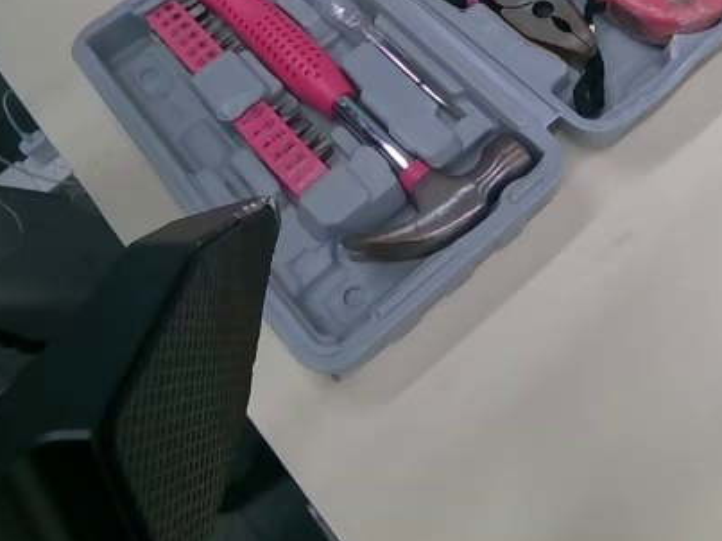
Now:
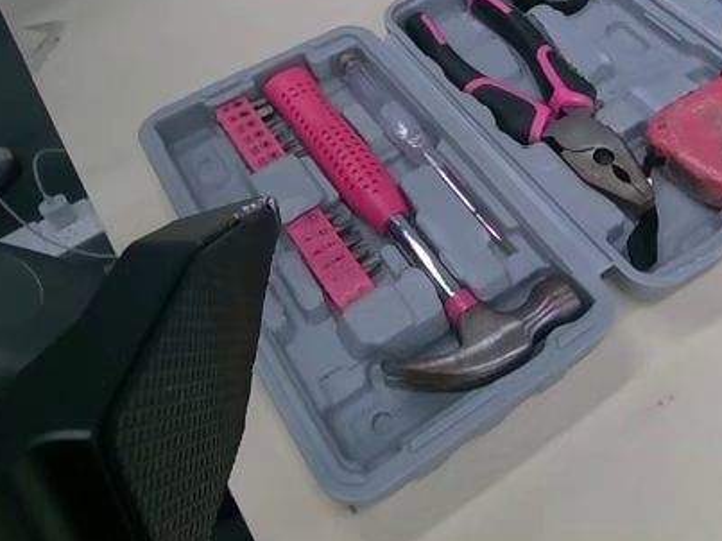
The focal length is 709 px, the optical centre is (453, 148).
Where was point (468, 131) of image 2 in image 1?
[404, 2]
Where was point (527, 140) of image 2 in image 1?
[465, 3]
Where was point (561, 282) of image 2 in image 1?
[510, 139]
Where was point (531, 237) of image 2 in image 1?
[477, 99]
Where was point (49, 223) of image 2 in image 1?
[33, 160]
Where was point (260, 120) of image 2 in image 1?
[193, 21]
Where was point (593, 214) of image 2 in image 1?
[537, 68]
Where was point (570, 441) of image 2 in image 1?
[534, 288]
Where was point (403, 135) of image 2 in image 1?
[340, 15]
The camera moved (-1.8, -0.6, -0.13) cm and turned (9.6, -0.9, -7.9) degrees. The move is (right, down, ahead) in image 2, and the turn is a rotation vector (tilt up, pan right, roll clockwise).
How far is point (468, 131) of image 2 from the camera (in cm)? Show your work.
In image 1: (404, 2)
Lens distortion: small
With the camera's turn undone = (404, 2) rotated by (-9.6, 0.9, 7.9) degrees = (428, 118)
Shift in x = 428 - 468 = -40 px
Pixels from centre = 428 - 453 = -25 px
Depth = (focal length · move right - pixels from centre · move ahead) / shift = (709 · (-1.8) - (-25) · (-0.13)) / (-40) = (-1276.2 - 3.25) / (-40) = -1279.45 / (-40) = 32.0 cm
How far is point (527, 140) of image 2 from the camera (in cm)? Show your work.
In image 1: (465, 3)
Lens distortion: small
With the camera's turn undone = (465, 3) rotated by (-9.6, 0.9, 7.9) degrees = (487, 127)
Shift in x = 487 - 527 = -40 px
Pixels from centre = 487 - 453 = 34 px
Depth = (focal length · move right - pixels from centre · move ahead) / shift = (709 · (-1.8) - 34 · (-0.13)) / (-40) = (-1276.2 - (-4.42)) / (-40) = -1271.78 / (-40) = 31.8 cm
